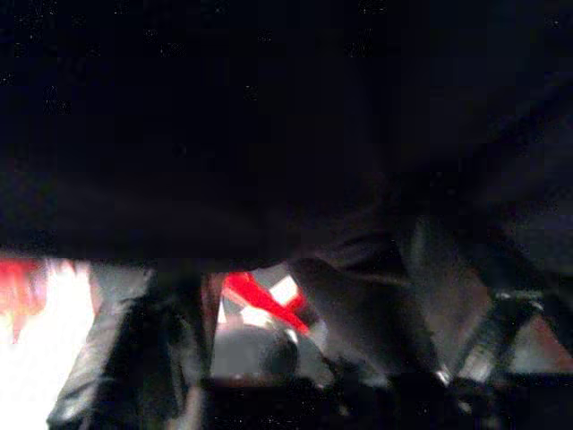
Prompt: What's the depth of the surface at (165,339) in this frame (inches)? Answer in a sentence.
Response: From where the picture was taken, the surface at (165,339) is about 2.4 inches away.

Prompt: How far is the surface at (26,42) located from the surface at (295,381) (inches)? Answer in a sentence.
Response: The 3D distance between the surface at (26,42) and the surface at (295,381) comes to 3.0 inches.

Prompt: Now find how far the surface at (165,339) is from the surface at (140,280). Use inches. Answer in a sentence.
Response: The segment joining the surface at (140,280) and the surface at (165,339) has a length of 0.4 inches.

